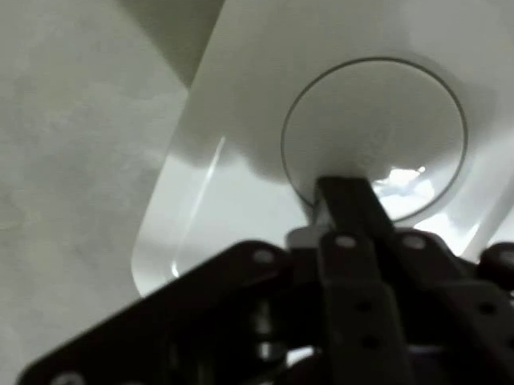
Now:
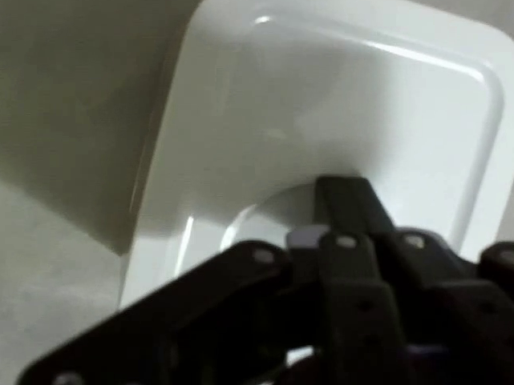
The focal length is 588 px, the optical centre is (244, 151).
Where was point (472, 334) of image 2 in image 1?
on the gripper
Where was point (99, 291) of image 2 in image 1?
[118, 144]
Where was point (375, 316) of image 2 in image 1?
on the gripper
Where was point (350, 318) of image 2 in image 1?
on the gripper
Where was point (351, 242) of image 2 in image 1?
on the gripper
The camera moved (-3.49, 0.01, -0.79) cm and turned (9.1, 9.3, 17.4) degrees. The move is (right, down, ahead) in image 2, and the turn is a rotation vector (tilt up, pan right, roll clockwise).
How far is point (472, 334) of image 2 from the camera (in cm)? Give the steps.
Match in image 1: it moves with the camera, so can't triangulate
Depth ≈ 9.2 cm
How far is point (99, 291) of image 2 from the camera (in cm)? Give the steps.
Match in image 1: (118, 144)
Lens distortion: small
Without the rotation = (118, 144) rotated by (-9.1, -9.3, -17.4) degrees = (31, 295)
Disparity in x = 31 - 99 = -68 px
Pixels from centre = 31 - 244 = -213 px
Depth = (focal length · move right - pixels from centre · move ahead) / disparity = (588 · (-3.49) - (-213) · (-0.79)) / (-68) = (-2052.12 - 168.27) / (-68) = -2220.39 / (-68) = 32.7 cm
